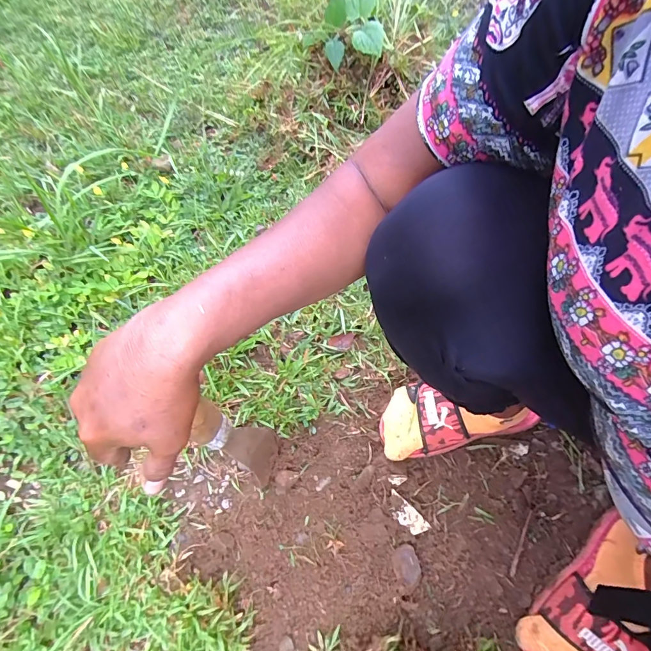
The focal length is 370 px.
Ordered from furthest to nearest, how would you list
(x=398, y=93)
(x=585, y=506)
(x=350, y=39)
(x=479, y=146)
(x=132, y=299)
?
(x=398, y=93), (x=350, y=39), (x=132, y=299), (x=585, y=506), (x=479, y=146)

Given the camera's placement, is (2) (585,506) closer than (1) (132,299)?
Yes

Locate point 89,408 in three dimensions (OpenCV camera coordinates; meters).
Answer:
(-0.157, 0.055, 0.245)

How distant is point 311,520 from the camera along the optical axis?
0.54 m

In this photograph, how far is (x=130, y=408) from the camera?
0.24 meters

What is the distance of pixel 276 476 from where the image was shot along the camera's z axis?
1.820 feet

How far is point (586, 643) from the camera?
430 mm

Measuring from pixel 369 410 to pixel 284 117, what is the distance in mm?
664

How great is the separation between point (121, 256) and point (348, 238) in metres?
0.57

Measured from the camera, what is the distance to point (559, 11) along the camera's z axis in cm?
16.9

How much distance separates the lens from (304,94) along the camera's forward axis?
0.84 metres

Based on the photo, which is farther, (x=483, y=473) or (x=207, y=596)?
(x=483, y=473)

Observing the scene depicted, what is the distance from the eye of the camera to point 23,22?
3.439 ft

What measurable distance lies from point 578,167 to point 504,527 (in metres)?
0.52

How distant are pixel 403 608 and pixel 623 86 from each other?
1.818 ft

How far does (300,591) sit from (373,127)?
2.893 ft

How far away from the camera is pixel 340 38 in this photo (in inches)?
30.09

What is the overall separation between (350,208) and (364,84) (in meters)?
0.67

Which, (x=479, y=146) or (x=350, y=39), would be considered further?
(x=350, y=39)

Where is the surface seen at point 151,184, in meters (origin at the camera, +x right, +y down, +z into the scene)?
(-0.359, -0.292, 0.766)

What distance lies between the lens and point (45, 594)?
47.3cm

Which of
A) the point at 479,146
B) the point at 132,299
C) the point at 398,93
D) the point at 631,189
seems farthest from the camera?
the point at 398,93

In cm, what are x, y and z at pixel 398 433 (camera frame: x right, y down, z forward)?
(11.0, 16.3, 56.0)
